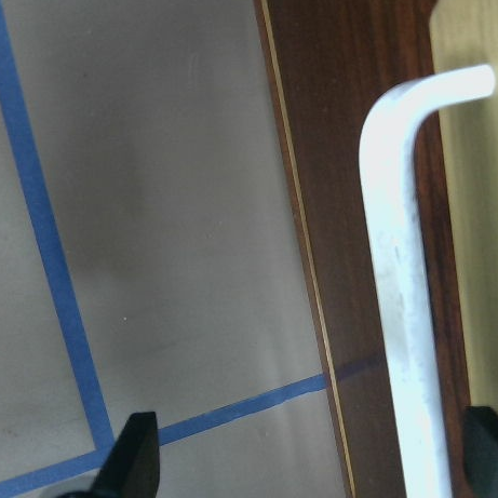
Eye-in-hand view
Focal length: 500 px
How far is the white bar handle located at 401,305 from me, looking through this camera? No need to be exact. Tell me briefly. Close to 5 in.
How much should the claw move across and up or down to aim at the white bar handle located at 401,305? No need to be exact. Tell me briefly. Move 1 in to the right and 2 in up.
